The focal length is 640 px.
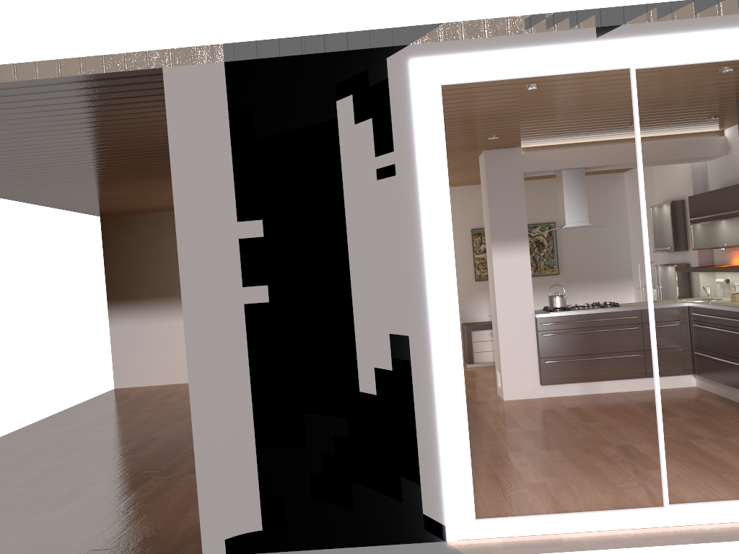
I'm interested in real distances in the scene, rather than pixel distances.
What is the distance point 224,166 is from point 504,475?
2.82 meters

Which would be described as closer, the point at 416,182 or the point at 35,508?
the point at 416,182

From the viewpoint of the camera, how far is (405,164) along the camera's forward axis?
3.46m

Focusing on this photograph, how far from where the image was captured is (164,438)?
638 centimetres

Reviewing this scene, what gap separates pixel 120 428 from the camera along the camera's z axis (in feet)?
23.0

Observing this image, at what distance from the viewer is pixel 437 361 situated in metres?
3.47

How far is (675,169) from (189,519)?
21.8 feet

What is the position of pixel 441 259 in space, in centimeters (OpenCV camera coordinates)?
(39, -10, 348)

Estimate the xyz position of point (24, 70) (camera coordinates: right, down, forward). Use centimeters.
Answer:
(-191, -114, 353)

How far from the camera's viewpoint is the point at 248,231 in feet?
11.5

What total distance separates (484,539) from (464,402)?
0.74m

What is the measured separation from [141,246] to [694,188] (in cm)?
776

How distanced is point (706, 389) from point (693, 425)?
4.79ft

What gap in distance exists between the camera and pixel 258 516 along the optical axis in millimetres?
3510

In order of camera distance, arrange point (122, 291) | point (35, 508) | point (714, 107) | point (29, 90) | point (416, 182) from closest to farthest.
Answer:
point (416, 182) < point (29, 90) < point (35, 508) < point (714, 107) < point (122, 291)

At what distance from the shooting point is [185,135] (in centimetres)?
351

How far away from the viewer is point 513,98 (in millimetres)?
4776

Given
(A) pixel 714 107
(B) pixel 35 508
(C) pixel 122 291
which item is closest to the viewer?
(B) pixel 35 508

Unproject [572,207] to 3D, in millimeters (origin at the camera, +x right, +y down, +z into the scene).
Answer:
(2196, -753, 6918)

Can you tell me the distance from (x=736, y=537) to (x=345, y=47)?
3.37 meters

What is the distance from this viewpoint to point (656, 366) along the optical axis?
346 centimetres

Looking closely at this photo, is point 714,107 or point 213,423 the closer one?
point 213,423
